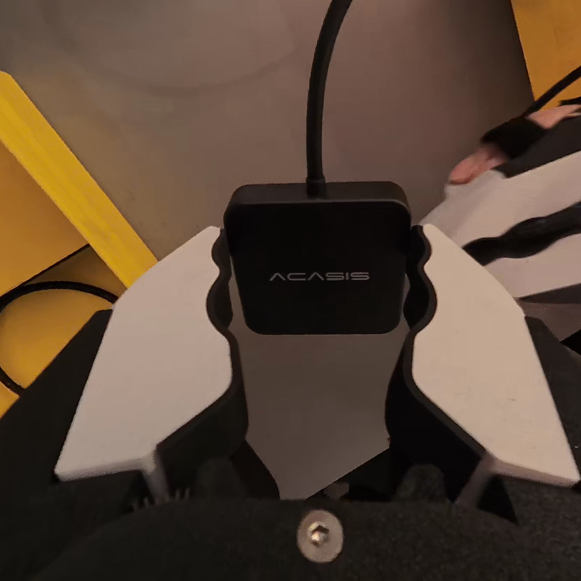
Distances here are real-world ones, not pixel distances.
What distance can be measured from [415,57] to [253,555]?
0.373 meters

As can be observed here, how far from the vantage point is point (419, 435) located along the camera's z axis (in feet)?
0.234

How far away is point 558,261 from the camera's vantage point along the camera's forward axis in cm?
17.0

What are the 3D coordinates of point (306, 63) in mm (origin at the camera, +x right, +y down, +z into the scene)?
(15, -191, 316)

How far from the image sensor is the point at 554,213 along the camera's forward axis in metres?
0.160

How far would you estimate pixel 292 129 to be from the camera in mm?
335

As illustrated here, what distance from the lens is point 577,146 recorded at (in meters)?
0.147

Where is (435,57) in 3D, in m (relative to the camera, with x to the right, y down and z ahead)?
(0.128, -0.204, 0.319)

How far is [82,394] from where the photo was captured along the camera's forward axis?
7.6 cm

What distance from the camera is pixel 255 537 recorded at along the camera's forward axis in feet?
0.173

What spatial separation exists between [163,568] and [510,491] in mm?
47

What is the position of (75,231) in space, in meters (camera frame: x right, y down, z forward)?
(-0.179, -0.053, 0.353)

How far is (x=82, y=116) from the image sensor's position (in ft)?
1.051

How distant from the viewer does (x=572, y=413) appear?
0.067 metres
